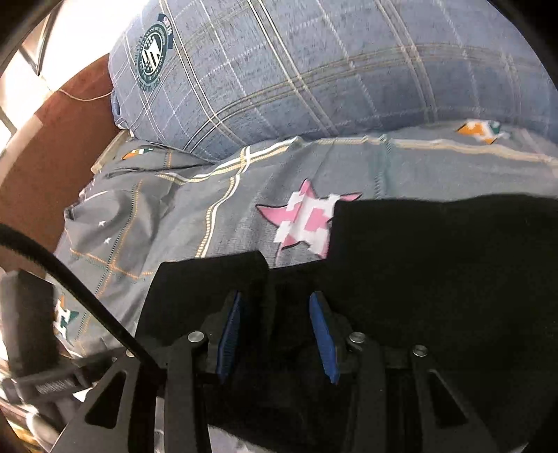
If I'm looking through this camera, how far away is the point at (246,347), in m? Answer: About 0.116 m
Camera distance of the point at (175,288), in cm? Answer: About 16.4 cm
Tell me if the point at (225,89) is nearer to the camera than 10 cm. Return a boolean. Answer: False
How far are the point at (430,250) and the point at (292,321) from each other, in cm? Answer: About 9.8 cm
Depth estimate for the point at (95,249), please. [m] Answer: About 0.280 m
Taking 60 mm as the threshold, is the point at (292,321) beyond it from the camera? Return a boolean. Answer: True
